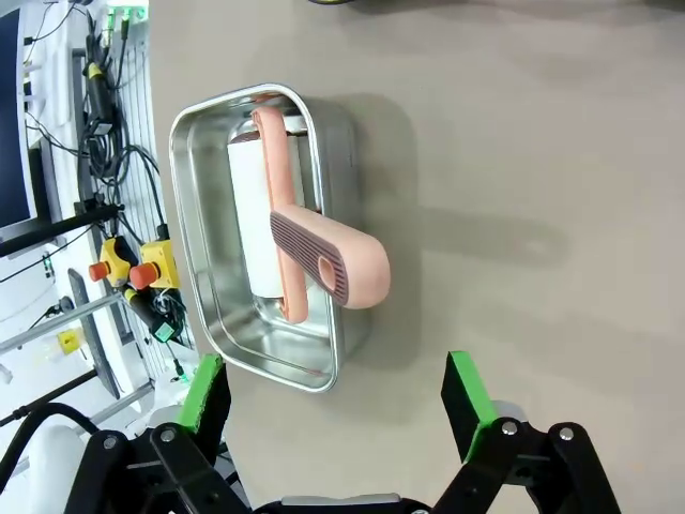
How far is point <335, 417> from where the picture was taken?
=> It's about 319 mm away.
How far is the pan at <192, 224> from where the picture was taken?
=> It's about 264 mm away.
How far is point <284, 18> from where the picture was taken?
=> It's about 227 mm away.
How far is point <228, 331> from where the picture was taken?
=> It's about 292 mm away.
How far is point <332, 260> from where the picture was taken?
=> It's about 126 mm away.
